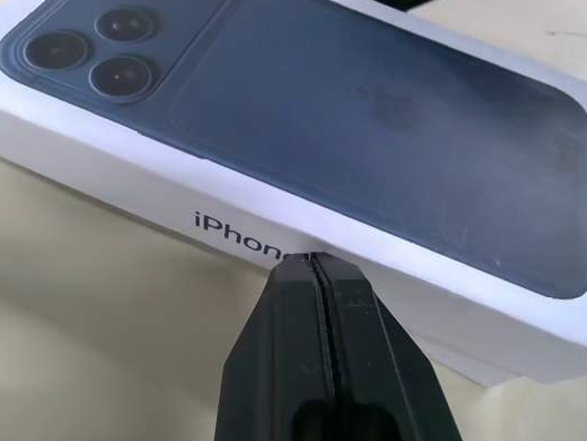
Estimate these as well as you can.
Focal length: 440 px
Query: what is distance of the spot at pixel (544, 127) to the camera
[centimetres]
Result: 13.1 cm.
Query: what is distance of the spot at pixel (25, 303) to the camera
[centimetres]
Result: 10.9 cm.
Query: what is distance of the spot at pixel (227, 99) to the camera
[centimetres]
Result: 10.9 cm.
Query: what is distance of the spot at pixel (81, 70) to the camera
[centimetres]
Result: 10.5 cm.
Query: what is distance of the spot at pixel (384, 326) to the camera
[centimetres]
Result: 6.8 cm.
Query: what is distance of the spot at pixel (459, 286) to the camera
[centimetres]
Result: 9.4 cm.
